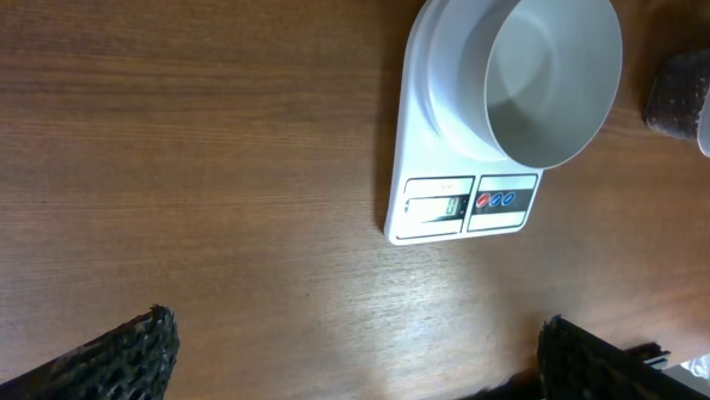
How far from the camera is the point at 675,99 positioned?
380 mm

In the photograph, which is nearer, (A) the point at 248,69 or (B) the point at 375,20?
(A) the point at 248,69

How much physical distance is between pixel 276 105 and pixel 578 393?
24.0 centimetres

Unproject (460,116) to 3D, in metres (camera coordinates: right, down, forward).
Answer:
(0.074, -0.059, 0.273)

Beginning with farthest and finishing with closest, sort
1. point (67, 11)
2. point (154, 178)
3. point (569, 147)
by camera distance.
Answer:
point (569, 147), point (154, 178), point (67, 11)

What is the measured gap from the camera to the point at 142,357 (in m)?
0.087

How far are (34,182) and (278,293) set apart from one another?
0.175m

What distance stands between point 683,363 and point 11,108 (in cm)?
92.5

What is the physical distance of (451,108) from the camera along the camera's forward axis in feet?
0.894

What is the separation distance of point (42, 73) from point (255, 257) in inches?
6.71

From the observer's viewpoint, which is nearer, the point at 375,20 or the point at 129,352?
the point at 129,352

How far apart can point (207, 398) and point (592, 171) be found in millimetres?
437

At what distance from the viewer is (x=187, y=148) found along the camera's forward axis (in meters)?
0.256

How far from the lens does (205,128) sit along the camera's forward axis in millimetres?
257

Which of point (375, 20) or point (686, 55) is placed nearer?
point (375, 20)

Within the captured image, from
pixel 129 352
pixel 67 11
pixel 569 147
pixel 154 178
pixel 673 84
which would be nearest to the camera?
pixel 129 352

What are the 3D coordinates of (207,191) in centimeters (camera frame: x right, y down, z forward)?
(-10.2, -0.6, 26.9)

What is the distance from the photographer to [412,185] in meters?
0.306

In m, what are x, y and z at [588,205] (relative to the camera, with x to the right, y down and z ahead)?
(0.264, 0.007, 0.428)

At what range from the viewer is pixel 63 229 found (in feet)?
0.801

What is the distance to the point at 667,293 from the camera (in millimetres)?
555

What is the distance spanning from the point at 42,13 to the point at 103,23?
2.7 centimetres

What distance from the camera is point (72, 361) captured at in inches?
2.73
